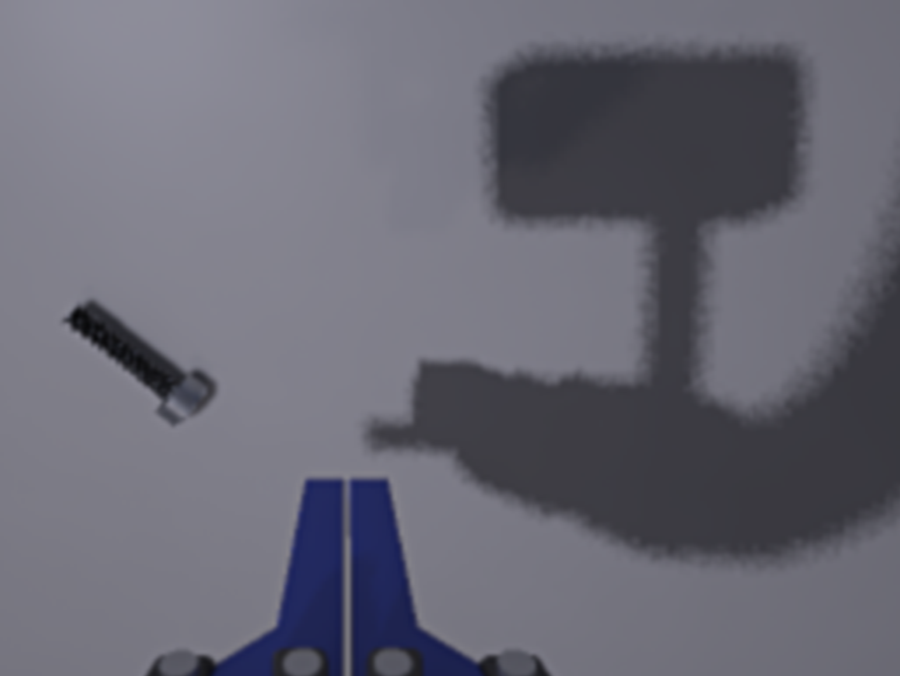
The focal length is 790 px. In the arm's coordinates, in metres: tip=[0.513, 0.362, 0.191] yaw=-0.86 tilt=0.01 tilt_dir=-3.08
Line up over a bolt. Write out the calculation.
Bolt: pixel (141, 366)
Spot straight below the gripper: (348, 336)
Gap right in the image ≈ -0.059 m
Gap up in the image ≈ -0.004 m
Image right, in the arm's axes = (cos(yaw), sin(yaw)) = (cos(-0.86), sin(-0.86)) = (0.652, -0.758)
Image up, in the arm's axes = (-sin(yaw), cos(yaw)) = (0.758, 0.652)
Move = gap right * image right + gap up * image up = -0.059 * (0.652, -0.758) + (-0.004) * (0.758, 0.652) = (-0.042, 0.042) m
New position = tip + move = (0.513, 0.362) + (-0.042, 0.042) = (0.471, 0.404) m
Distance to move = sqrt((-0.042)^2 + 0.042^2) = 0.059 m
Lined up before moving (within 0.02 m)? 0.059 >= 0.02, so no
